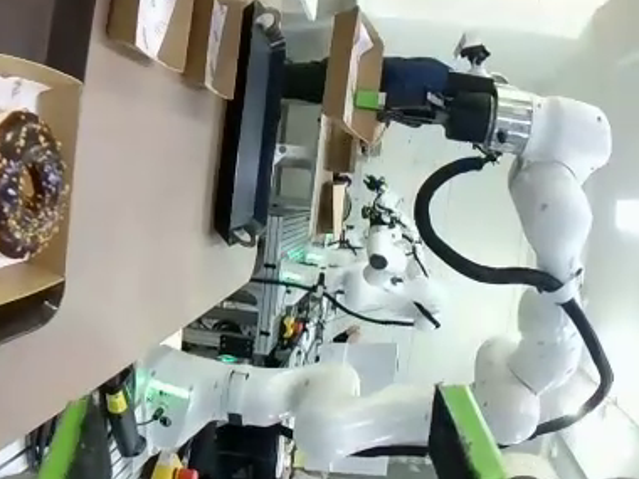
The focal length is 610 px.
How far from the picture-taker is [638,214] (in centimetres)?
334.6

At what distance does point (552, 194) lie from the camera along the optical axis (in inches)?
29.81

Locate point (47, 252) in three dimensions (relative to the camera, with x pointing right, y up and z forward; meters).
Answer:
(-0.193, -0.011, 0.405)

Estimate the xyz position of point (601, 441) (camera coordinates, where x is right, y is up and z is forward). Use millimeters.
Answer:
(1690, -1217, 3266)

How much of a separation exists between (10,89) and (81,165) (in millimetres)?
154

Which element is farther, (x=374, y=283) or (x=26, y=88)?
(x=374, y=283)

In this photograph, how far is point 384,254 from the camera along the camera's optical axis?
2.699 metres

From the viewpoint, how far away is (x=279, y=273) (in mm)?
2872

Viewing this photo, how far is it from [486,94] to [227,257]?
0.537 meters

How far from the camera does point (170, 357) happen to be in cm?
113.6

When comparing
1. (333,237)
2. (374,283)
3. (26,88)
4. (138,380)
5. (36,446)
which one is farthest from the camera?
(333,237)

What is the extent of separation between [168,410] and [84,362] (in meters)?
0.587

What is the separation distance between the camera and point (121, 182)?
0.587m

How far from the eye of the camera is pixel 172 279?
777mm

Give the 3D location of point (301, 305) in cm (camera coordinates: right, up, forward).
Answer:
(-8.7, -33.2, 307.2)

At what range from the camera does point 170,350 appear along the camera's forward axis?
1.154 m

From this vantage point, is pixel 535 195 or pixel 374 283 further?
pixel 374 283

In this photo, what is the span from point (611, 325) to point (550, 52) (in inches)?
87.13

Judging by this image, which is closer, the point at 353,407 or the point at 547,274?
the point at 547,274

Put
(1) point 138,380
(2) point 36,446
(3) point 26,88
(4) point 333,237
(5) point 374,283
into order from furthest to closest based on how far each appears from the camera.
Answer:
1. (4) point 333,237
2. (5) point 374,283
3. (1) point 138,380
4. (2) point 36,446
5. (3) point 26,88

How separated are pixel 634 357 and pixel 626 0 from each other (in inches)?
93.14

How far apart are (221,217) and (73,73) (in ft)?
1.764

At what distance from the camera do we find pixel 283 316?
2.916 m
